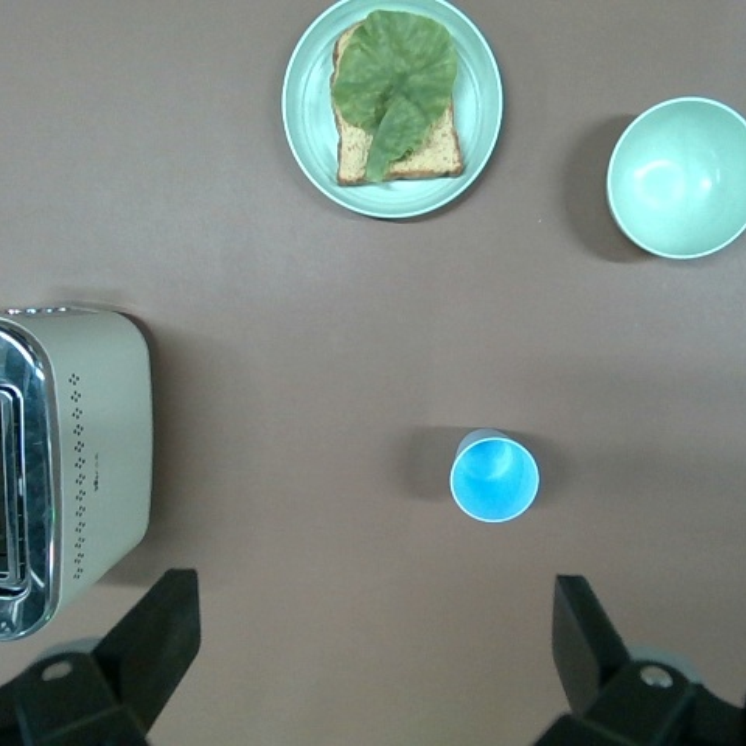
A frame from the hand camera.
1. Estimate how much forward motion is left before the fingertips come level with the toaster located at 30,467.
27.7 cm
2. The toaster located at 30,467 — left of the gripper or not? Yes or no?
yes
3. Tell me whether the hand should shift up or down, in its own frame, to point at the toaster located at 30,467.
down
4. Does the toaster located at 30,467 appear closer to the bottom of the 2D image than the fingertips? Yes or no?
no
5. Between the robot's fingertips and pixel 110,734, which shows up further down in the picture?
pixel 110,734
